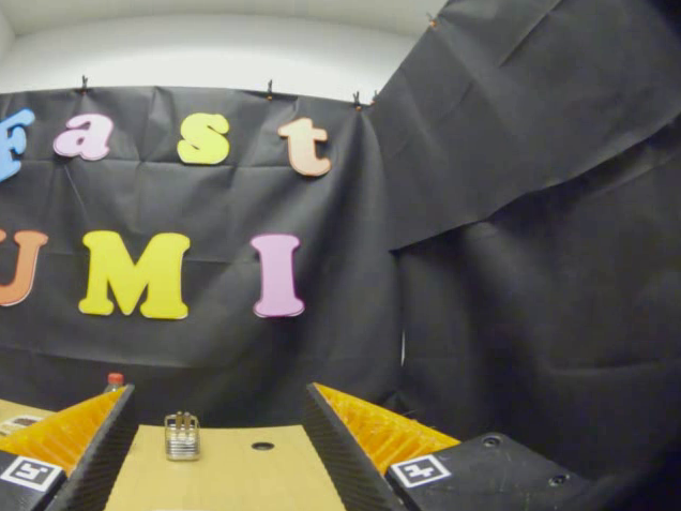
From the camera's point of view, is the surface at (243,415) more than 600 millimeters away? yes
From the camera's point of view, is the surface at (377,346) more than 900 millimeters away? yes
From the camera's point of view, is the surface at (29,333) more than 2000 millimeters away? no
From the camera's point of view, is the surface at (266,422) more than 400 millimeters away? yes
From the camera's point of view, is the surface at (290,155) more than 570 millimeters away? yes
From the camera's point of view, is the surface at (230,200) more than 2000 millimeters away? no
